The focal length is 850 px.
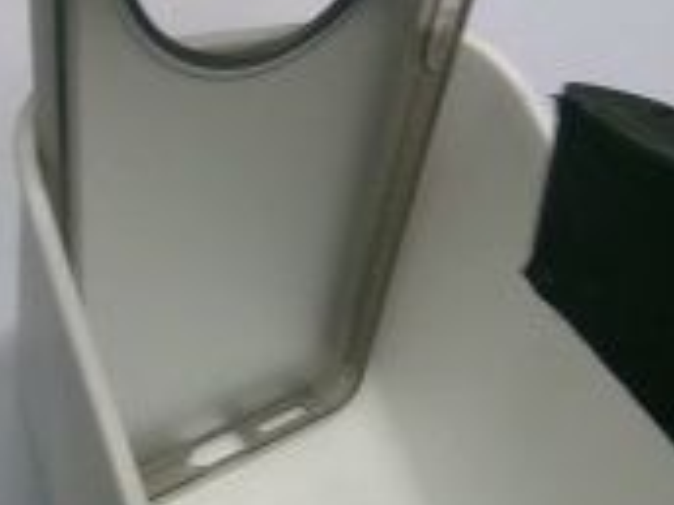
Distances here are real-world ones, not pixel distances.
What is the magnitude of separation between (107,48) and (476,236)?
93 millimetres

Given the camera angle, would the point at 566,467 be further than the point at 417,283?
No

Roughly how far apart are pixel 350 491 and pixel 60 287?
121 mm

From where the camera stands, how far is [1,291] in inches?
8.14

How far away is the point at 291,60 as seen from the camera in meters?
0.15

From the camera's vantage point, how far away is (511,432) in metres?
0.19

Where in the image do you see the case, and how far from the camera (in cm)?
(248, 229), 16.8 cm

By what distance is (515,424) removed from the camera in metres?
0.18

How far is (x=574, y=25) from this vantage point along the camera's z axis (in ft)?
1.10

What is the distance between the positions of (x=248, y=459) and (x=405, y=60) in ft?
0.34

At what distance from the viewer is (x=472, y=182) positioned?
180mm

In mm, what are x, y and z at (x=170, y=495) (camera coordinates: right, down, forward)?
(-39, 56, 197)

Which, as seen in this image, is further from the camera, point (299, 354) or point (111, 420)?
point (299, 354)

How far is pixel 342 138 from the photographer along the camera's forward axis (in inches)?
6.62

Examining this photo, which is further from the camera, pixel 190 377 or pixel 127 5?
pixel 190 377

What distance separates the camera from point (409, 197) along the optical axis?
18.4cm

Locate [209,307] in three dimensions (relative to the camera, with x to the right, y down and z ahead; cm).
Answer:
(-2.7, 1.1, 17.8)

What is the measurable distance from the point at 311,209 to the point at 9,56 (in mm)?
122
